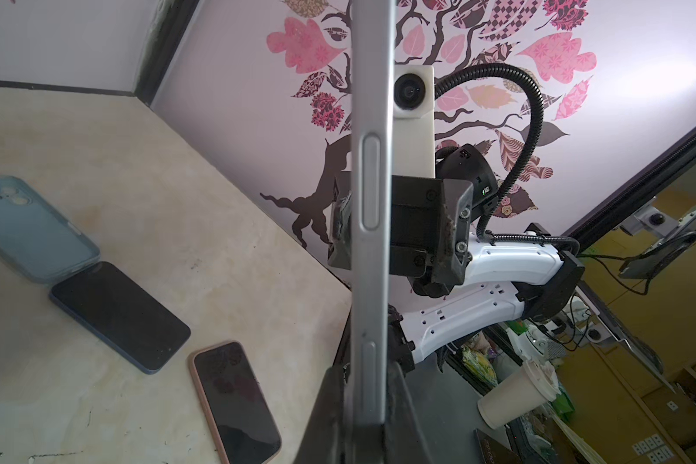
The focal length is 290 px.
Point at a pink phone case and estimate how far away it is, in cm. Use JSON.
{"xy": [195, 375], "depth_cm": 37.0}
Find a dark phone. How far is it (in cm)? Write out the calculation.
Position in the image: (99, 295)
Edge pixels: (73, 275), (172, 354)
Apparent span = sqrt((172 - 73)**2 + (354 - 275)**2) = 127 px
True span ~ 14.7 cm
Depth = focal length * true span / apparent span = 290 * 14.7 / 127 = 33.6 cm
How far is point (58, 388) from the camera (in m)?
0.284
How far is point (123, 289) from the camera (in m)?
0.381
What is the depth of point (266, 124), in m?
0.770
